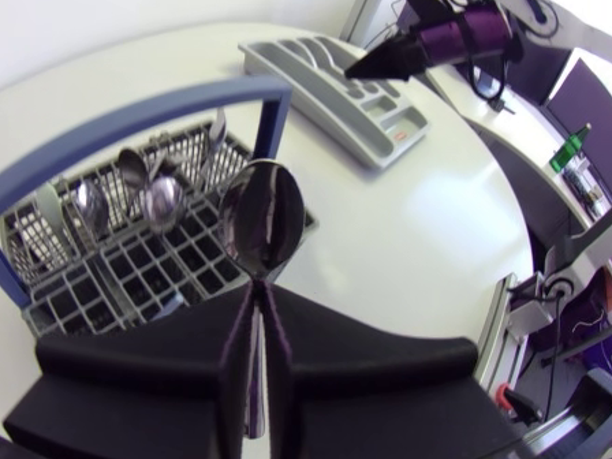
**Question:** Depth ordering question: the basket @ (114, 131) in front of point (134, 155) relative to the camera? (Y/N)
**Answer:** Y.

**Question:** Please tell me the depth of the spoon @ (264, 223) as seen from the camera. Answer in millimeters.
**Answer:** The camera is separated from the spoon @ (264, 223) by 101 mm.

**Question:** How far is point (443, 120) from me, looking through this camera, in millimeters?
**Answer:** The z-distance from the camera to point (443, 120) is 745 mm.

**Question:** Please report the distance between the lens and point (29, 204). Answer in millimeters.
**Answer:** Looking through the camera, point (29, 204) is about 163 mm away.

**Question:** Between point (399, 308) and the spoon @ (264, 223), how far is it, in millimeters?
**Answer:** In the real scene, the spoon @ (264, 223) and point (399, 308) are separated by 325 mm, point to point.

